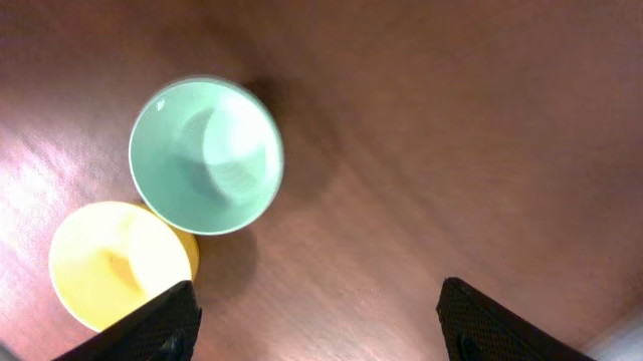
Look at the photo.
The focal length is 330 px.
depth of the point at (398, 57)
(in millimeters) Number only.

290

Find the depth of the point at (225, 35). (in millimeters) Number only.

291

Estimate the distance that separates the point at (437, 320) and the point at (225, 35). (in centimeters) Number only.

33.8

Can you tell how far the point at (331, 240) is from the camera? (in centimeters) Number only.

31.5

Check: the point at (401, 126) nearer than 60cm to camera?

Yes

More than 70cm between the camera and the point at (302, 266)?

No

